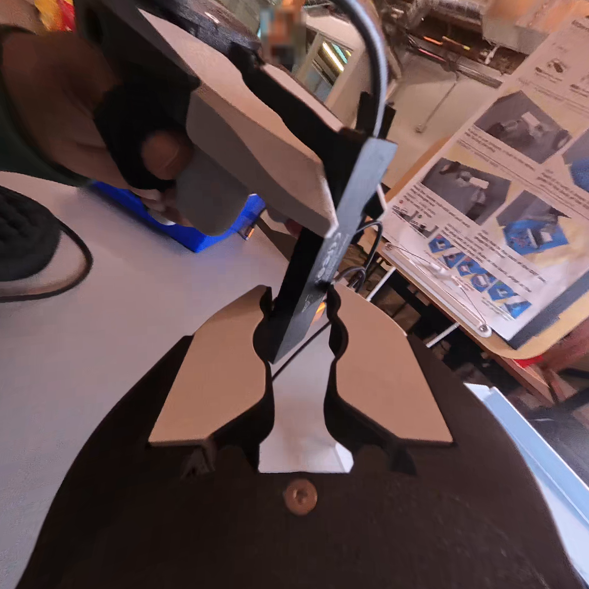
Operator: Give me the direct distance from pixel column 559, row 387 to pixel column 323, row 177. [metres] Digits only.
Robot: 2.006
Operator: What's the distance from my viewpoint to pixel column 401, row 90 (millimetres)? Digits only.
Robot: 4627
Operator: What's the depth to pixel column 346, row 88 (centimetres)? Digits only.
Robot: 469.5
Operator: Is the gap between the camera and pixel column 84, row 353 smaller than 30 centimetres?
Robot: yes
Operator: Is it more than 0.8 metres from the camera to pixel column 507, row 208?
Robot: no
